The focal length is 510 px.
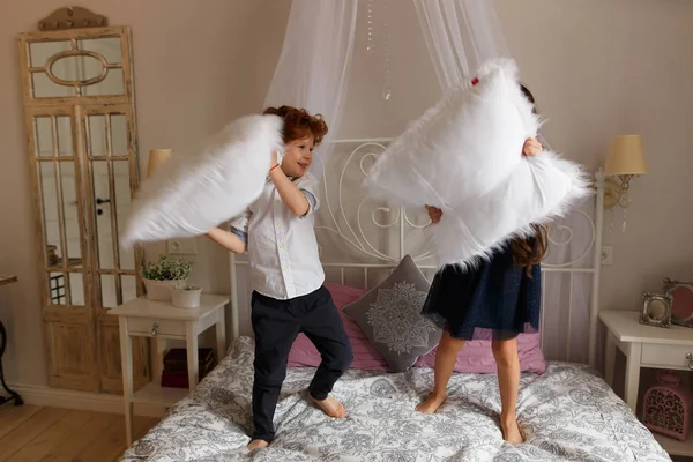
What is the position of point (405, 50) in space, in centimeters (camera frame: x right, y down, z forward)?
(27, -81, 228)

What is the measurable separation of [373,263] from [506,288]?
2.75 ft

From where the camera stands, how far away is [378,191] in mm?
1432

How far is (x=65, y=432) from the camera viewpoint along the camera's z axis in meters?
2.66

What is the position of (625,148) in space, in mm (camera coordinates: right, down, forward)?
(1110, -329, 2021)

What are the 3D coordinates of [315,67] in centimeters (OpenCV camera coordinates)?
(-11, -61, 191)

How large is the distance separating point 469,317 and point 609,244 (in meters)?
0.96

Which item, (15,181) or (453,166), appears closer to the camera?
(453,166)

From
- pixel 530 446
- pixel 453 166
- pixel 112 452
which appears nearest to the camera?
pixel 453 166

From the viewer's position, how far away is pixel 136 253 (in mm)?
2725

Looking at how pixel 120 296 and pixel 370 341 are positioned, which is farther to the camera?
pixel 120 296

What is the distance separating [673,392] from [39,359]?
3.22 metres

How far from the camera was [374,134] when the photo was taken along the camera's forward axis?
2371 mm

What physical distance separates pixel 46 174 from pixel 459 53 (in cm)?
229

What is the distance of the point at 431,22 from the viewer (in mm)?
1842

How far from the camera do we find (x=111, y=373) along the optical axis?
286 centimetres

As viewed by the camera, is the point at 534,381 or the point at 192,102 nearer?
the point at 534,381

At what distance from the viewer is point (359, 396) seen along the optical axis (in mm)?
1932

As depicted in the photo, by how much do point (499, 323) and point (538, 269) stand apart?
0.75 ft

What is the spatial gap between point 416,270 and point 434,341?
0.31m

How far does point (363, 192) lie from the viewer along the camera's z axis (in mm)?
2395

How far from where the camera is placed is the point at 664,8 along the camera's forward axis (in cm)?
210

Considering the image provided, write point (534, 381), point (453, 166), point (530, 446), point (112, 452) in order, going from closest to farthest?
point (453, 166) → point (530, 446) → point (534, 381) → point (112, 452)
